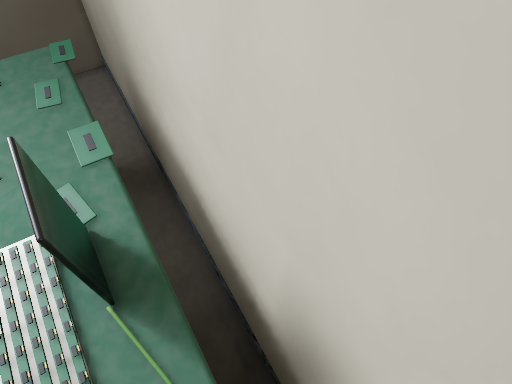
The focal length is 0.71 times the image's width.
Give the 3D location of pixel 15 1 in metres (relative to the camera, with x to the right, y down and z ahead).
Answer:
(-1.247, -0.987, 1.893)

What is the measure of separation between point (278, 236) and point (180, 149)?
644mm

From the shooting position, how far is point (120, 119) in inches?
85.83

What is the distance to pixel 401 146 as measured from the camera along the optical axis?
268mm

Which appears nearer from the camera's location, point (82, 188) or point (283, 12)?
point (283, 12)

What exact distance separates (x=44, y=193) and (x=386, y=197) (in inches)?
25.51

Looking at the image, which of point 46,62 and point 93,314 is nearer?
point 93,314

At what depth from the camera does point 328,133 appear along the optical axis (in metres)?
0.349

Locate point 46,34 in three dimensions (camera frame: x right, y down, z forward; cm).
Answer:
(-119.9, -90.1, 209.1)

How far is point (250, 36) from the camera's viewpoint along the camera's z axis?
0.408 metres

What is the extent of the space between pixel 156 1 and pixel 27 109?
0.776m

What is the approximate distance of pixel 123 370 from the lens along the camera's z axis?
80.9cm

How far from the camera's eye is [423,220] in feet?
0.923

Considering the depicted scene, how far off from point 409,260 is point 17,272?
36.74 inches

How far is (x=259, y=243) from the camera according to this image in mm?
769

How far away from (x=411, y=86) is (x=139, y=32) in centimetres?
90.0

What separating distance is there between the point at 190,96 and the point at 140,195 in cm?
125.2

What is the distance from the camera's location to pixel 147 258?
0.949m

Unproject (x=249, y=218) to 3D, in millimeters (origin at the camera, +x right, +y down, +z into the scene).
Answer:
(-13, 55, 755)

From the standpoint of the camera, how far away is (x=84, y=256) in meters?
0.790

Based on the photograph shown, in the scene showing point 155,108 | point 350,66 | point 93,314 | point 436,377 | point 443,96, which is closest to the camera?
point 443,96

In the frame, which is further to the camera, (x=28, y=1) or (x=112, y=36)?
(x=28, y=1)

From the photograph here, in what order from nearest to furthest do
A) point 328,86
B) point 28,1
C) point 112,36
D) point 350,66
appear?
point 350,66 < point 328,86 < point 112,36 < point 28,1
